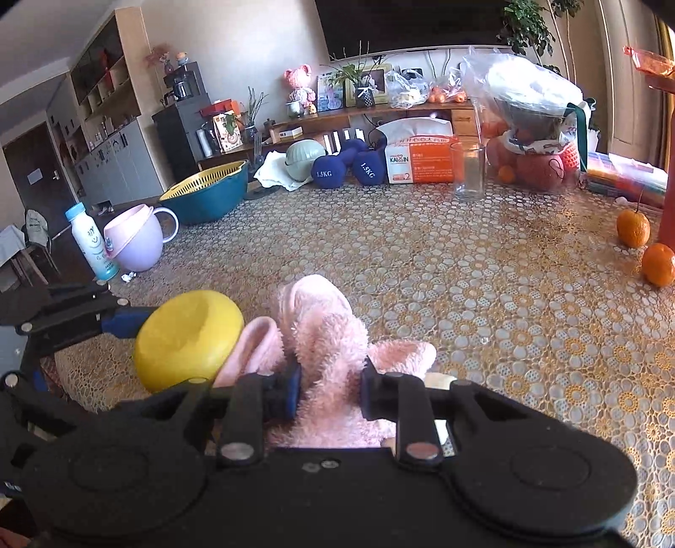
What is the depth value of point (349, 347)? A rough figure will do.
12cm from the camera.
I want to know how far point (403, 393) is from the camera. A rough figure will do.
Roughly 8cm from the viewpoint.
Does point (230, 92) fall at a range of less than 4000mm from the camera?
yes
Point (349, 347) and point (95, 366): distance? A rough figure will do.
Roughly 36cm in a straight line.
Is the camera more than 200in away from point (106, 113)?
no
